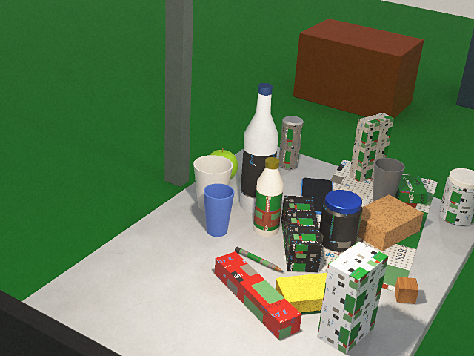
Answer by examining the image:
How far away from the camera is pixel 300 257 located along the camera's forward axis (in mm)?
1361

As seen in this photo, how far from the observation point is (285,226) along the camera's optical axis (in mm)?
1447

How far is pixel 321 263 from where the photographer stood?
1.41 meters

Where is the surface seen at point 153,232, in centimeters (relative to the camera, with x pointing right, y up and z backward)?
(-18.2, -11.9, -147.3)

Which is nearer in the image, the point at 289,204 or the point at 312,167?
the point at 289,204

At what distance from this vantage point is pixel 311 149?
11.032ft

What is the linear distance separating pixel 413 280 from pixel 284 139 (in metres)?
0.55

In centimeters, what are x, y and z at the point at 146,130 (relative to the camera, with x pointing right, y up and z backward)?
(-46.3, 24.4, -344.6)

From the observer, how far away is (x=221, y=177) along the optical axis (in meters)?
1.50

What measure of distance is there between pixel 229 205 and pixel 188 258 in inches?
5.63

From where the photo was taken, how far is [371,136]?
5.452ft

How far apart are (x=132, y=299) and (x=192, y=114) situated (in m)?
2.44

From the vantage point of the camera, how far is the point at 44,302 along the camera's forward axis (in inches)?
49.40

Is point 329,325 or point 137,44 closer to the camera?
point 329,325

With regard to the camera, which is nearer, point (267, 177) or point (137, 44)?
point (267, 177)

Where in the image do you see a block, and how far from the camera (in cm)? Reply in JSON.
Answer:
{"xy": [406, 290], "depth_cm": 129.5}

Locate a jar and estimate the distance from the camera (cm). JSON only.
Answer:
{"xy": [458, 198], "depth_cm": 153.0}

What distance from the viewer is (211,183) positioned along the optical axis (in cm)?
150.7

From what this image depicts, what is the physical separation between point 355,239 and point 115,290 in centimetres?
51.7
